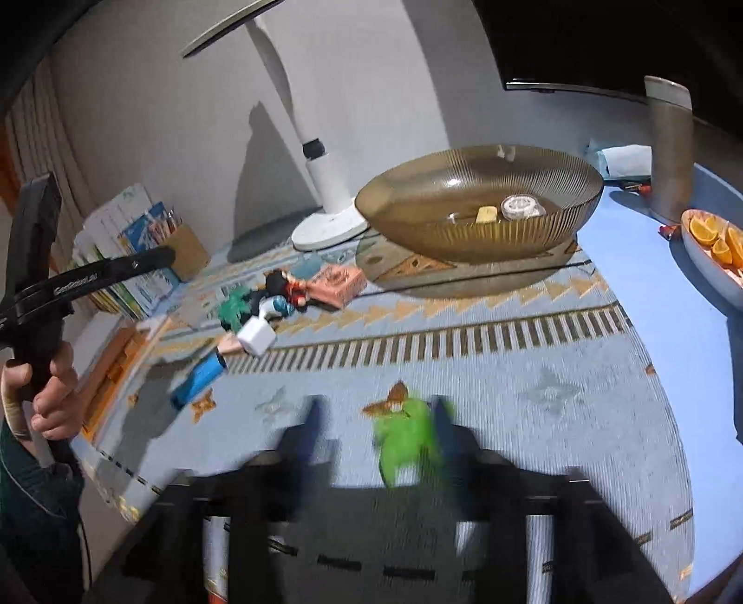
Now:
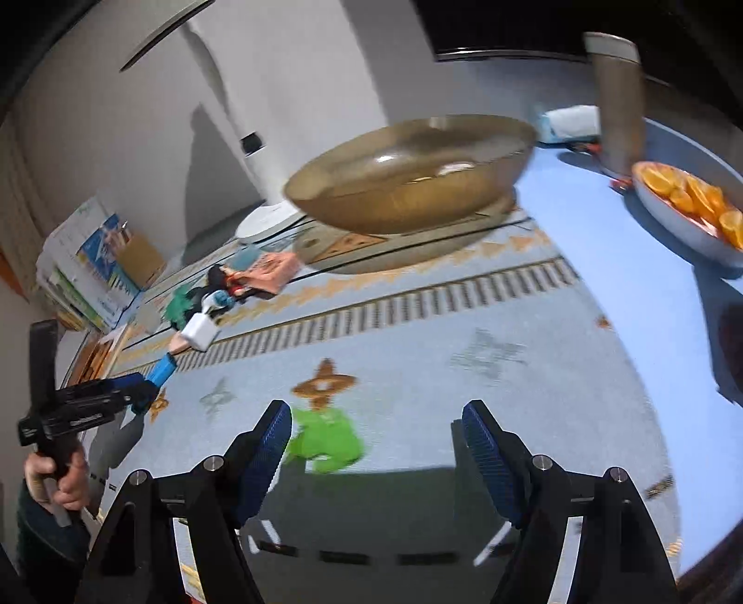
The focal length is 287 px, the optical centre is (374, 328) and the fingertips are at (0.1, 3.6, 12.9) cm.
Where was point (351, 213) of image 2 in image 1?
[420, 235]
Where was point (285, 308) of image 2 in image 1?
[351, 325]
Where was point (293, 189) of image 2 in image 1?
[362, 202]
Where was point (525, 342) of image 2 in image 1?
[585, 384]
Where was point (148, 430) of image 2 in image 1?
[190, 429]
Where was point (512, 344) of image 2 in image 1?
[573, 384]
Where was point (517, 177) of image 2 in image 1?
[584, 221]
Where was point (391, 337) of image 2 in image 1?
[463, 366]
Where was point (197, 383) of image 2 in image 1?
[252, 389]
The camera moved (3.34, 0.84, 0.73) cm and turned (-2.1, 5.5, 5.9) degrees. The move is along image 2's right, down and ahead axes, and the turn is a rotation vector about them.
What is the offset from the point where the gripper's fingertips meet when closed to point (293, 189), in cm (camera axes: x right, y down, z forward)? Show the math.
Same point in image 1: (362, 202)
Lens distortion: too large to triangulate
Depth by eye ≈ 27.5 cm
Right of the camera ≈ -8.7 cm
Down from the camera ≈ -15.1 cm
From the fingertips = (right, down, depth) − fingertips = (-8.7, -15.1, 27.5) − (0.1, 3.6, 12.9) = (-8.8, -18.7, 14.6) cm
Between the fingers? no
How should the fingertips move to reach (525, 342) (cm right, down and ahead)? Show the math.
Same point in image 1: (585, 384)
Lens distortion: too large to triangulate
Depth by eye ≈ 14.8 cm
Right of the camera ≈ 8.7 cm
Down from the camera ≈ 0.8 cm
From the fingertips = (right, down, depth) − fingertips = (8.7, 0.8, 14.8) − (0.1, 3.6, 12.9) = (8.6, -2.8, 1.9) cm
Between the fingers? no
